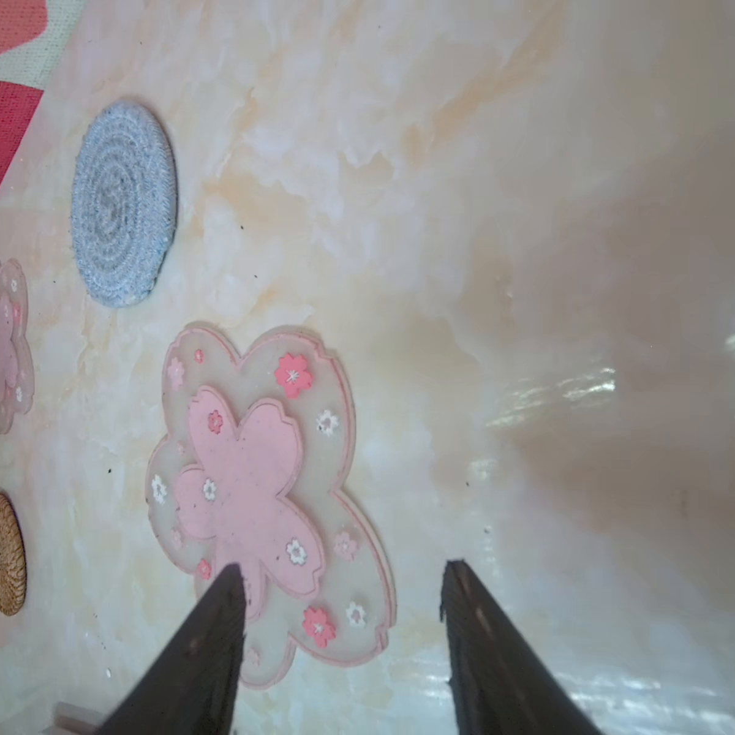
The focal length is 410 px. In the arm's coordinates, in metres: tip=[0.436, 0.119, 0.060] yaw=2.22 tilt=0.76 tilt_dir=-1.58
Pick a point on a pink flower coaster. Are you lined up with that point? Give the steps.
Pink flower coaster: pixel (253, 455)
Spot straight below the gripper: (427, 515)
Error right in the picture ≈ -0.082 m
Error up in the picture ≈ 0.007 m
Picture right, in the arm's axes = (cos(yaw), sin(yaw)) = (cos(2.22), sin(2.22)) = (-0.605, 0.797)
Picture up, in the arm's axes = (-sin(yaw), cos(yaw)) = (-0.797, -0.605)
Move = error right * picture right + error up * picture up = -0.082 * (-0.605, 0.797) + 0.007 * (-0.797, -0.605) = (0.044, -0.070) m
Target = tip + move = (0.436, 0.119) + (0.044, -0.070) = (0.480, 0.049) m
Distance to move = sqrt(0.044^2 + (-0.070)^2) = 0.083 m
Lined up (within 0.02 m)? 0.083 >= 0.02, so no
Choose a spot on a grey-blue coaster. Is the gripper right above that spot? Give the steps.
Grey-blue coaster: pixel (126, 182)
Spot straight below the gripper: (427, 515)
Error right in the picture ≈ -0.169 m
Error up in the picture ≈ 0.132 m
Picture right, in the arm's axes = (cos(yaw), sin(yaw)) = (cos(2.22), sin(2.22)) = (-0.605, 0.797)
Picture up, in the arm's axes = (-sin(yaw), cos(yaw)) = (-0.797, -0.605)
Move = error right * picture right + error up * picture up = -0.169 * (-0.605, 0.797) + 0.132 * (-0.797, -0.605) = (-0.003, -0.215) m
Target = tip + move = (0.436, 0.119) + (-0.003, -0.215) = (0.433, -0.096) m
Distance to move = sqrt((-0.003)^2 + (-0.215)^2) = 0.215 m
Lined up (within 0.02 m)? 0.215 >= 0.02, so no
